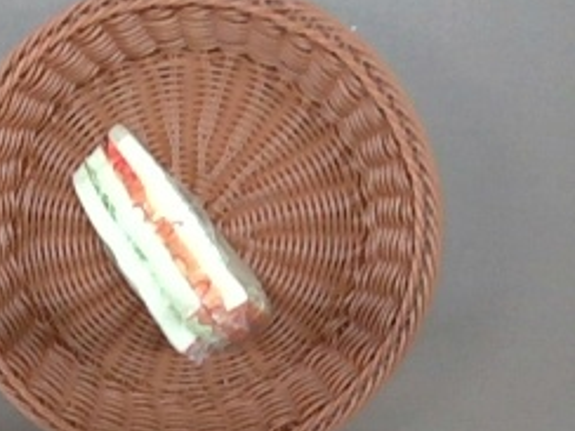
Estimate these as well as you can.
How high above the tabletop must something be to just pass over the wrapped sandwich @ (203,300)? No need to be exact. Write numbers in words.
Thirteen centimetres

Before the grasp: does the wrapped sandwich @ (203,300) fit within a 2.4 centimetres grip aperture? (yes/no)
No

